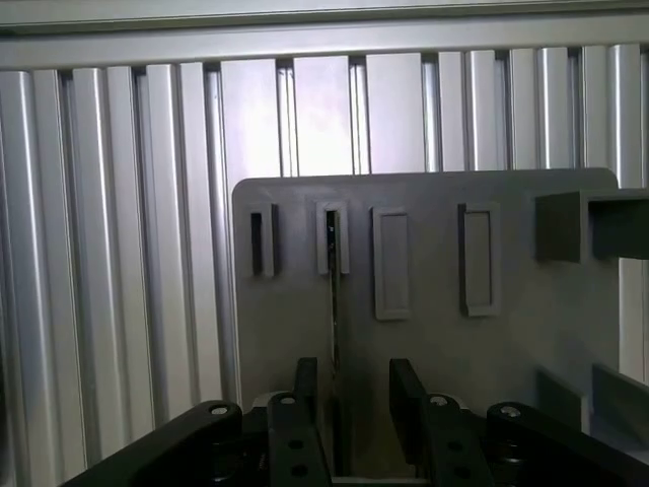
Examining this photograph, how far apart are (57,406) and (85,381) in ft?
0.068

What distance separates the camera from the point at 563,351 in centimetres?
21.6

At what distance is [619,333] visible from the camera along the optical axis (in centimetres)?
22.1

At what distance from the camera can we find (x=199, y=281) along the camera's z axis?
22.0 cm

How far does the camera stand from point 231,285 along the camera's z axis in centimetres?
22.0

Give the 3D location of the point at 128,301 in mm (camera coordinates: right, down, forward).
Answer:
(-108, 30, 220)

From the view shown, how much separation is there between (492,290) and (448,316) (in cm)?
2.6

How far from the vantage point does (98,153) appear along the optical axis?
0.217 m

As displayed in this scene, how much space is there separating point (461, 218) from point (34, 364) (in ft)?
0.811

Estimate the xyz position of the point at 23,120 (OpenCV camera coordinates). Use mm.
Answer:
(-164, -70, 216)

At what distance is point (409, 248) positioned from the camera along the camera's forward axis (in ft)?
0.696

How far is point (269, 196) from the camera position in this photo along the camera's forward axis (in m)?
0.211

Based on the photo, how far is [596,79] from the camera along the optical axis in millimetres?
219

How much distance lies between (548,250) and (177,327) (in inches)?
7.92

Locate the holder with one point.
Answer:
(436, 345)
